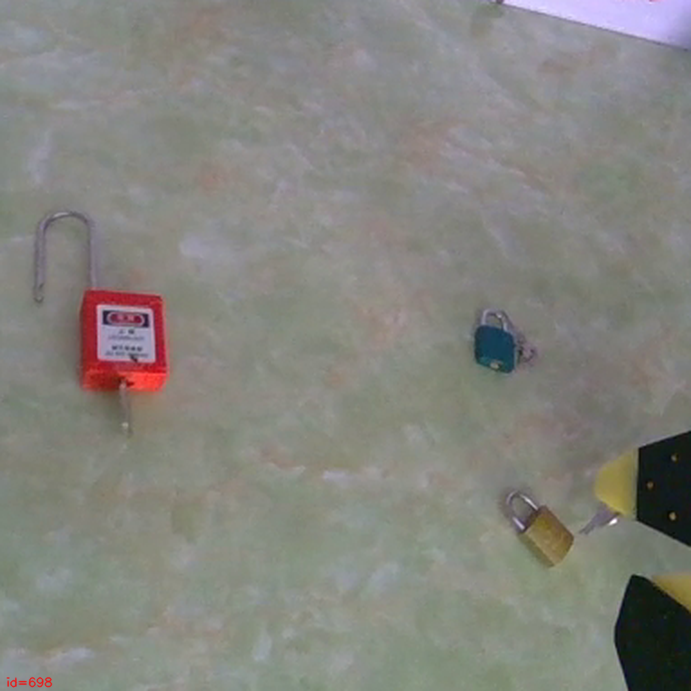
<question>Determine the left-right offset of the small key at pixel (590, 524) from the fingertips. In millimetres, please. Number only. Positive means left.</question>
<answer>-179</answer>
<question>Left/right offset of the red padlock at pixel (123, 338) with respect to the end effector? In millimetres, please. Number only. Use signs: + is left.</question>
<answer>+76</answer>
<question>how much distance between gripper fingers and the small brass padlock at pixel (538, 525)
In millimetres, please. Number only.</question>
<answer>335</answer>
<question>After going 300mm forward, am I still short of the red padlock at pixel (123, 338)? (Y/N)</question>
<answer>N</answer>
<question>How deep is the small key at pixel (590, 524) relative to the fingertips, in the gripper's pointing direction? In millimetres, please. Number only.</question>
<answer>239</answer>
